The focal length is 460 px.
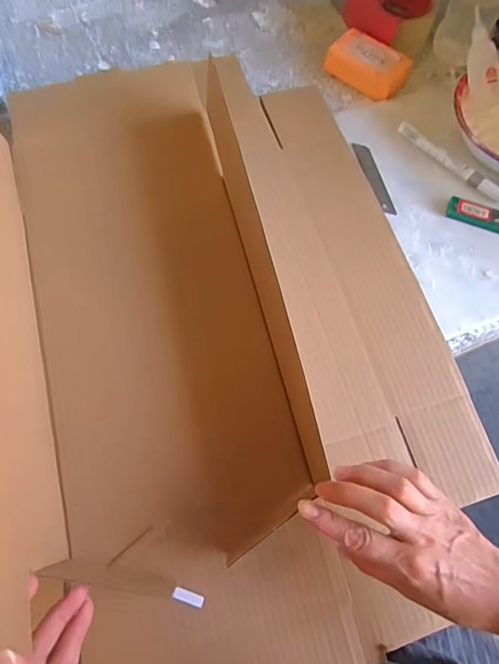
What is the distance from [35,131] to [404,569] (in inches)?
21.35

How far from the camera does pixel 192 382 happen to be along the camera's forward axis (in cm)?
42.3

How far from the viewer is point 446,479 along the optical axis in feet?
1.354

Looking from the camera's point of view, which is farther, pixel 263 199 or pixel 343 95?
pixel 343 95

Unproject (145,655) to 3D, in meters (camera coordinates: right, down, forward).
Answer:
(-0.080, 0.248, 0.354)

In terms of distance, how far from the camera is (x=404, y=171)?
0.536 metres

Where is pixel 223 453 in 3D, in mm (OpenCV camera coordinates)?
(-23, 105, 400)

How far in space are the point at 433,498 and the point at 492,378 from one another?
108.2 centimetres

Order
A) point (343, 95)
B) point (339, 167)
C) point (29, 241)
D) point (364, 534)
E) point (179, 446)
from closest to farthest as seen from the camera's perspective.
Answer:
point (364, 534) < point (179, 446) < point (29, 241) < point (339, 167) < point (343, 95)

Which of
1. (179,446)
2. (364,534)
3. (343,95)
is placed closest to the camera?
(364,534)

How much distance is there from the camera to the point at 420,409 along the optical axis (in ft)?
1.405

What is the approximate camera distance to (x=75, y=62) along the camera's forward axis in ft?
1.976

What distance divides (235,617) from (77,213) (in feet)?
1.317

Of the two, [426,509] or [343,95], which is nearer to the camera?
[426,509]

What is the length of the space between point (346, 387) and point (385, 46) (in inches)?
17.29

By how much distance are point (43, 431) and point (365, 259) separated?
13.63 inches

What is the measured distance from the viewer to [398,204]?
20.42 inches

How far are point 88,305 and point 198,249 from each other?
0.390ft

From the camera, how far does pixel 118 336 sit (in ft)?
1.425

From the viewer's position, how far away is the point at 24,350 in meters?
0.396

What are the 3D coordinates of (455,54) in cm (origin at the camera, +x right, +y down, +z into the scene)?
(27.4, -37.0, 61.5)

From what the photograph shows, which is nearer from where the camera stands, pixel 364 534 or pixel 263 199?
pixel 364 534

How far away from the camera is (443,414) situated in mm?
429
